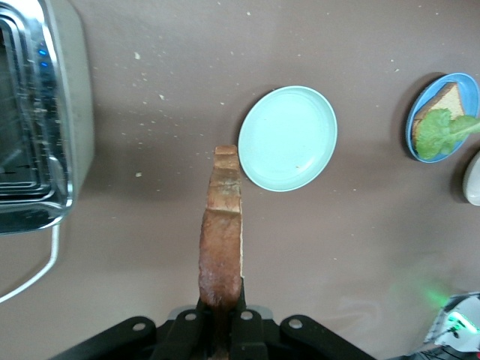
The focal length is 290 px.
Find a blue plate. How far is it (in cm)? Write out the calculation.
Position in the image: (287, 140)
Edges: (288, 86), (288, 190)
Apparent size = 190 - 86 = 104 px
Physical size ~ 19.9 cm
Distance from the camera = focal length * physical size / apparent size = 290 * 19.9 / 104 = 55.5 cm
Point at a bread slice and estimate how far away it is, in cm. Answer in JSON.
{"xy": [447, 97], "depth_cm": 61.0}
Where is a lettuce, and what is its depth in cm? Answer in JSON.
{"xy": [439, 133], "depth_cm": 61.3}
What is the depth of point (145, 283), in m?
0.581
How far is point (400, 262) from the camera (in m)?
0.825
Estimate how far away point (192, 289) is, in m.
0.625
